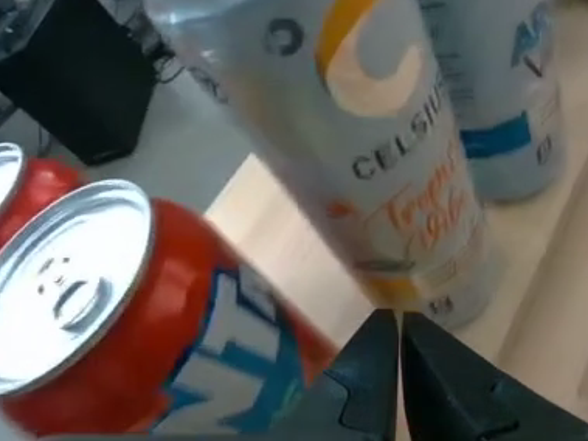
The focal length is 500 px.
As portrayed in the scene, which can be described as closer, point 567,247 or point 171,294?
point 171,294

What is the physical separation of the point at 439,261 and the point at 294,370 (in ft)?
0.194

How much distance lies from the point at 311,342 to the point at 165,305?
2.17 inches

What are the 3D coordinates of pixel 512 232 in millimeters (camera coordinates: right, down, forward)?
(93, 5, 204)

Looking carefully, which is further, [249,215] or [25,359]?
[249,215]

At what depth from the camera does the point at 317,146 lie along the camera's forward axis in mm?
120

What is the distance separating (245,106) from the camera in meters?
0.115

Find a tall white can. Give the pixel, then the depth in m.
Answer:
[371, 145], 0.120 m

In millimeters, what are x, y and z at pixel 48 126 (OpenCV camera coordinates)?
(-986, -378, 2177)

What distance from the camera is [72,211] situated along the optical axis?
0.441ft

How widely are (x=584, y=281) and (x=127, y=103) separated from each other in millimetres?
2386

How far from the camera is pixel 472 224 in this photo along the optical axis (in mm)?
161

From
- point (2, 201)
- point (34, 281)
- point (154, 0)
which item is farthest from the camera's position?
point (2, 201)

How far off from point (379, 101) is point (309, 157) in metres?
0.022

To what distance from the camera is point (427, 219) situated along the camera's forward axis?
144 millimetres

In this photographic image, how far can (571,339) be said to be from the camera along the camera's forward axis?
21.0cm

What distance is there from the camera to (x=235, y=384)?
0.389ft

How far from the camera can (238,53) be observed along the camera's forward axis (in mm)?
103
